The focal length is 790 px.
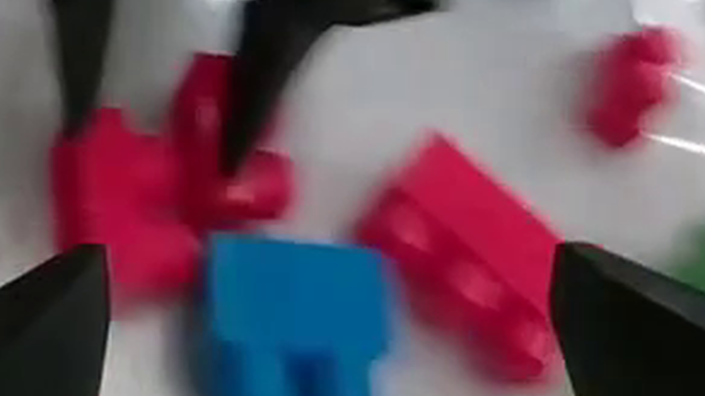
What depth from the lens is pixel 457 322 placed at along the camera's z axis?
309mm

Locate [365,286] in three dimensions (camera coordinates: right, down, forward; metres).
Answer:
(0.004, 0.031, 0.281)

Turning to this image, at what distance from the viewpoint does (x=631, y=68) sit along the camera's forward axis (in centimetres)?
41.1

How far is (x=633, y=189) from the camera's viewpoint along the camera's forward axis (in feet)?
1.39

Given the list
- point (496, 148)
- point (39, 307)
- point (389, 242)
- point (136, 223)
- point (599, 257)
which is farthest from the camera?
point (496, 148)

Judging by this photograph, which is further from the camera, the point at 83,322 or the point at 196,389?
the point at 196,389

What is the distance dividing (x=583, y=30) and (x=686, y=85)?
0.07 metres

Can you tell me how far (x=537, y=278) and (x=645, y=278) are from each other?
0.725 ft

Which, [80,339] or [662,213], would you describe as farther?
[662,213]

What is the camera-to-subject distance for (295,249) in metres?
0.28

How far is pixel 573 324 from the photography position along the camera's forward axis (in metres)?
0.11

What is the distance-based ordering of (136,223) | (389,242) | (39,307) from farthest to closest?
(389,242)
(136,223)
(39,307)

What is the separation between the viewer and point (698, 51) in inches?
20.25

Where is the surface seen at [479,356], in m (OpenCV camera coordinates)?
(0.049, 0.063, 0.325)

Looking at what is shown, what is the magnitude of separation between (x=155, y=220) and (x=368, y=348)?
8.3 cm

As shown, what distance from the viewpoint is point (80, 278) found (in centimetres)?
9.0

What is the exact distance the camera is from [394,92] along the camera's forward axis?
0.38m

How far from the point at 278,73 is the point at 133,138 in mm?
55

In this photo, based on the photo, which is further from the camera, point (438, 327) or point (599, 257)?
point (438, 327)

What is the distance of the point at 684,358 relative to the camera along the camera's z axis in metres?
0.09

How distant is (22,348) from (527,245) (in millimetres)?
268

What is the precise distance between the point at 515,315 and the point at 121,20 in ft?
0.66

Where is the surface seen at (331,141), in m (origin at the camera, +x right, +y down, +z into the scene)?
(-0.010, -0.025, 0.347)
